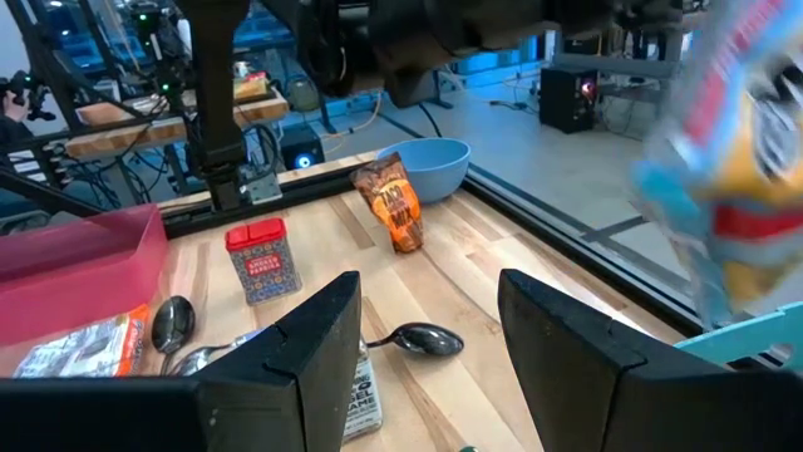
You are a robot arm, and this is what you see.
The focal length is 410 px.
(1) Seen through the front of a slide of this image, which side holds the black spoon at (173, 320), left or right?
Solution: left
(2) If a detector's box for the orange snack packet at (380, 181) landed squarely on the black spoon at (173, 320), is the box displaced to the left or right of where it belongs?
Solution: left
